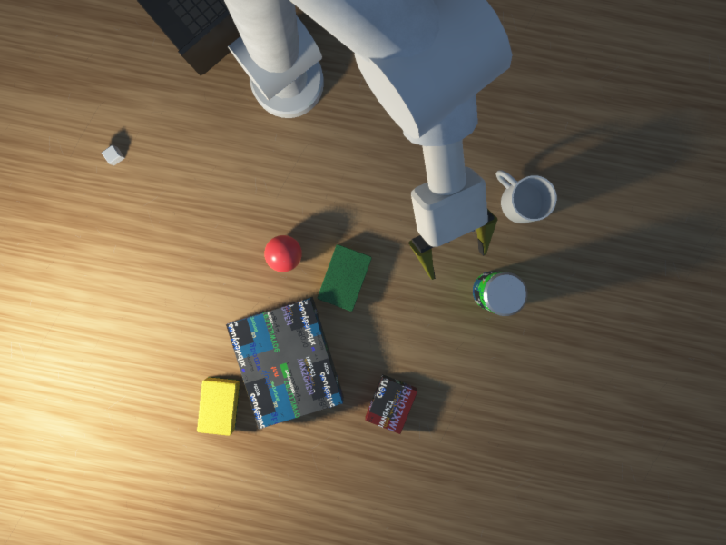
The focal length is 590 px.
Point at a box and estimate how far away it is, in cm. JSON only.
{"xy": [285, 362], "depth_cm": 105.2}
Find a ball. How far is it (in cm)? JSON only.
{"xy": [283, 253], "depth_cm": 103.3}
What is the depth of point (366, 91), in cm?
109.2
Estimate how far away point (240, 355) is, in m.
1.052
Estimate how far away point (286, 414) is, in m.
1.055
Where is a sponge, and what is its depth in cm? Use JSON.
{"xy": [219, 406], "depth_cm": 106.9}
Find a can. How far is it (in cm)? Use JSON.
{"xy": [500, 292], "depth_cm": 99.2}
